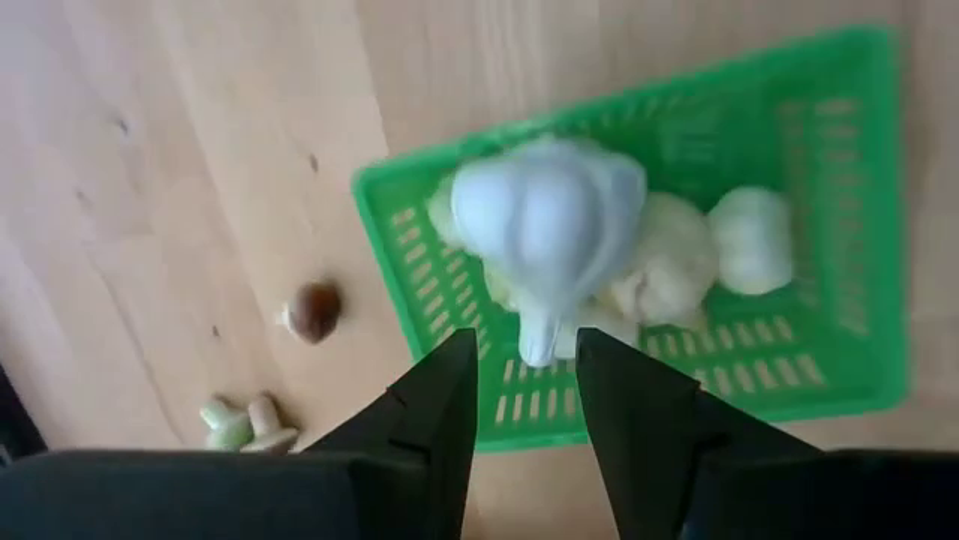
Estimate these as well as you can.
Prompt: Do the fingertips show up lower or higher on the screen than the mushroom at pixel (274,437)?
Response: higher

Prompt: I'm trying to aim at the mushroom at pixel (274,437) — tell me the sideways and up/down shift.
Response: left 0.13 m, then down 0.12 m

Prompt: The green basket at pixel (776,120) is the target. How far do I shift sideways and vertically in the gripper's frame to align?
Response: right 0.09 m, then up 0.05 m

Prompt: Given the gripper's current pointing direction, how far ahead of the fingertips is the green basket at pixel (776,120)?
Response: 0.08 m

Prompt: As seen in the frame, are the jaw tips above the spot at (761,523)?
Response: yes

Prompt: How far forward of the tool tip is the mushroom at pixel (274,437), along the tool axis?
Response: 0.12 m

